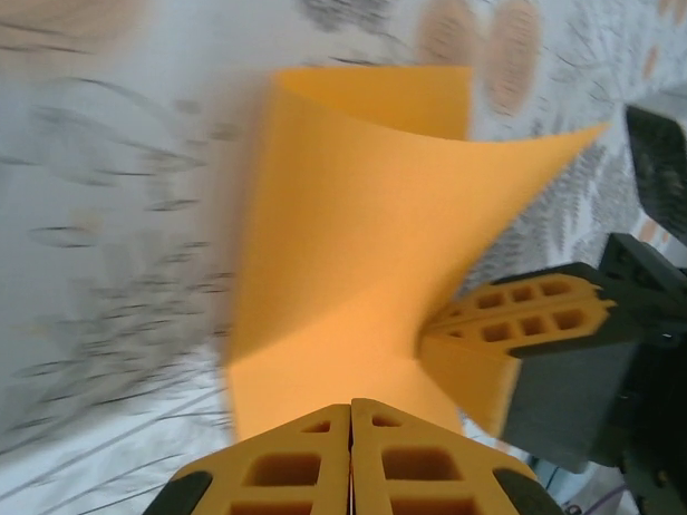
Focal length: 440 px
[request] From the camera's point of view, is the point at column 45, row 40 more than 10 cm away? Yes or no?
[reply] no
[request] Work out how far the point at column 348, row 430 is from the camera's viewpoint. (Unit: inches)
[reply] approx. 3.0 in
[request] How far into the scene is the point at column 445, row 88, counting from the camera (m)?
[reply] approx. 0.133 m
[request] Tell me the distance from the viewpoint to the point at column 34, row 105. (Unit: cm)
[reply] approx. 6.5 cm
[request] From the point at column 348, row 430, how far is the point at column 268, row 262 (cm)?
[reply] approx. 4.5 cm
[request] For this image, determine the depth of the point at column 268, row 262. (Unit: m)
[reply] approx. 0.104 m
